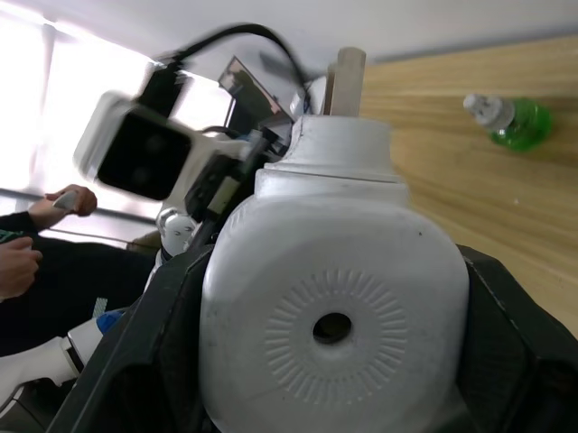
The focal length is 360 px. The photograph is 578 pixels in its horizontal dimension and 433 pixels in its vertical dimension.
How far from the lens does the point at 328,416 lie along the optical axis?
7.4cm

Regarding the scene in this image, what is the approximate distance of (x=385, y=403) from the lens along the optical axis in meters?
0.074

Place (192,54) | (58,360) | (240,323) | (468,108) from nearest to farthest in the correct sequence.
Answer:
1. (240,323)
2. (192,54)
3. (468,108)
4. (58,360)

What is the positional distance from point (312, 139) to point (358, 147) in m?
0.010

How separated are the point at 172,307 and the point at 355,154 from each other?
0.049 m

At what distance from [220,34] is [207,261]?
0.154m

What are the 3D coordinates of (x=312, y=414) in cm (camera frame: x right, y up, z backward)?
(0.5, -4.2, -7.3)

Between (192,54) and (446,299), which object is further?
(192,54)

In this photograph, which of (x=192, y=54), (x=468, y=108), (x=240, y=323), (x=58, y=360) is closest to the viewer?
(x=240, y=323)

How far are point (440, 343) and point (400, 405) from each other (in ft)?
0.052

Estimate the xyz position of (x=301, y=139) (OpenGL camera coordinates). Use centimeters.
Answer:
(0.3, 1.7, -8.0)

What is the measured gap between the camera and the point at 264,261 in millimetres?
69

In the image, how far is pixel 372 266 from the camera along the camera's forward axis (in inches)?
2.77

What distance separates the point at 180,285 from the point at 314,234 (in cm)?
2.9

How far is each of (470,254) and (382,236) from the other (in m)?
0.026

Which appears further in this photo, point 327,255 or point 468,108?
point 468,108

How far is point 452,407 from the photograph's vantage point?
7.6 cm

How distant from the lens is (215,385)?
2.80 inches

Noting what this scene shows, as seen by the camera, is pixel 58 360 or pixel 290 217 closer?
pixel 290 217

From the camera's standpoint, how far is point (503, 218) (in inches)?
12.41

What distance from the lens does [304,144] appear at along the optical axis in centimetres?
7.9

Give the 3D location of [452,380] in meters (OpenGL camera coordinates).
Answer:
(0.035, -0.036, -0.076)

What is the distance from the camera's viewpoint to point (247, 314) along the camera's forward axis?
0.069m
